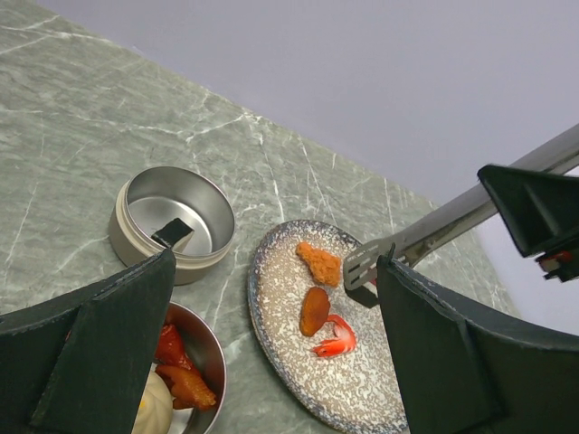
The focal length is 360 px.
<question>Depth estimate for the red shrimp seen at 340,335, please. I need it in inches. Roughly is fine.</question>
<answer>Approximately 16in.</answer>
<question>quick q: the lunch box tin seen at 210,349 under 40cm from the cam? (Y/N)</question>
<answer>Y</answer>
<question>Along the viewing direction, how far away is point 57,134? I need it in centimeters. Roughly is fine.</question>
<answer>37cm.</answer>
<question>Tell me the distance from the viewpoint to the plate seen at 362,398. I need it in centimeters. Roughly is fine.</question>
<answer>About 38cm.</answer>
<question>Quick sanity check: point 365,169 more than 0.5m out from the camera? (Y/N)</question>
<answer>Y</answer>
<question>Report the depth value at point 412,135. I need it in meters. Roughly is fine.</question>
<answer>Looks like 0.74m.</answer>
